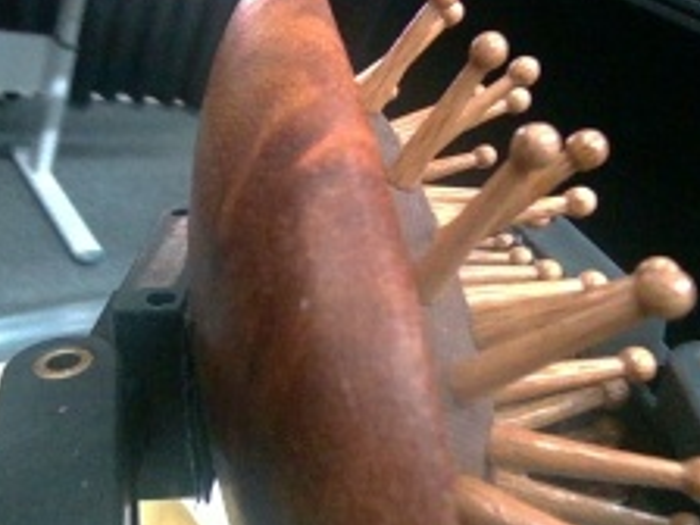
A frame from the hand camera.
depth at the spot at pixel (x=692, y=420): 3 inches
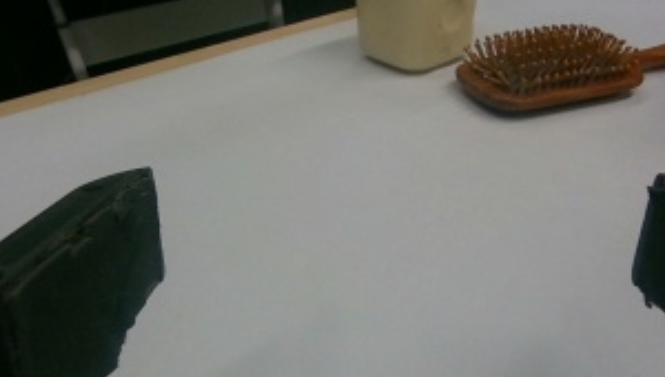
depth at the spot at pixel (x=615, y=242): 9 inches
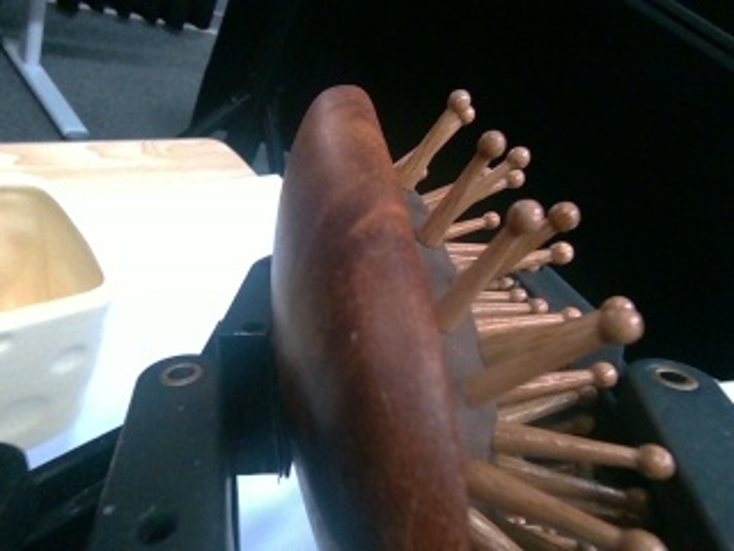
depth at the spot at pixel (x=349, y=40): 48 inches
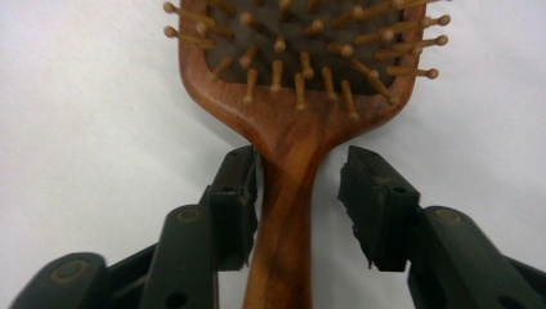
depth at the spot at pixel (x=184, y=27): 3 inches
